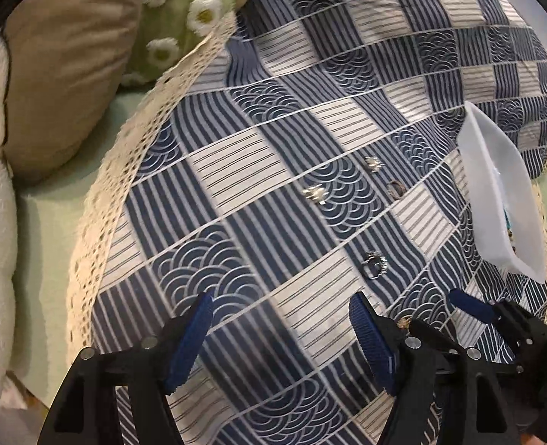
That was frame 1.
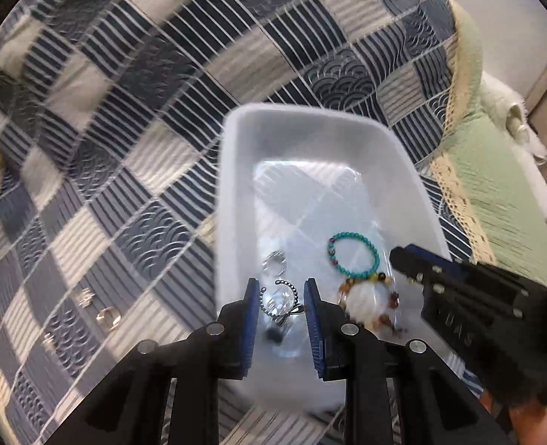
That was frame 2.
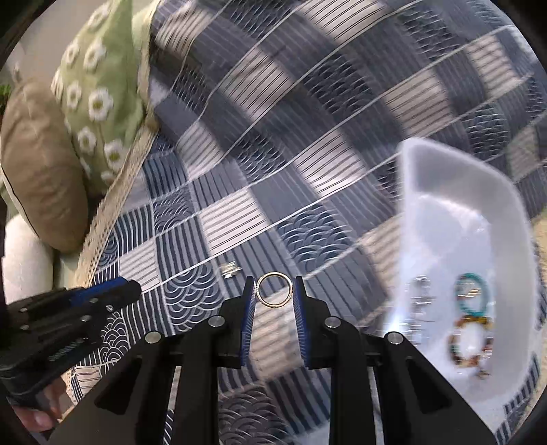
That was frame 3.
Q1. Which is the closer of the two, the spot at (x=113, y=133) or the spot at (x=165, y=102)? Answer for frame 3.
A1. spot at (x=113, y=133)

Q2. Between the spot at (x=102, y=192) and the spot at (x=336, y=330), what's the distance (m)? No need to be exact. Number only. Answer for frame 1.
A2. 0.24

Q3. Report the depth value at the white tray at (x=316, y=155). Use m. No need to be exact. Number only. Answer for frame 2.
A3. 0.29

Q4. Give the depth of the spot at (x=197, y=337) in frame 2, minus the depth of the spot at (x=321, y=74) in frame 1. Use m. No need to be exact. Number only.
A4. -0.21

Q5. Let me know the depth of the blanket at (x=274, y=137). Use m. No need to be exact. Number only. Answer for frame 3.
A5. 0.27

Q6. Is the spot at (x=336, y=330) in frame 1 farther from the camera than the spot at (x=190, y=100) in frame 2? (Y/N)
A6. N

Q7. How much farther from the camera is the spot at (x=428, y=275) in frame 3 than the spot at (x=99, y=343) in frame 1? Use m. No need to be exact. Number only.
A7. 0.04

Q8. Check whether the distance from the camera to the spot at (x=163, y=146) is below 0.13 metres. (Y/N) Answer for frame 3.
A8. N

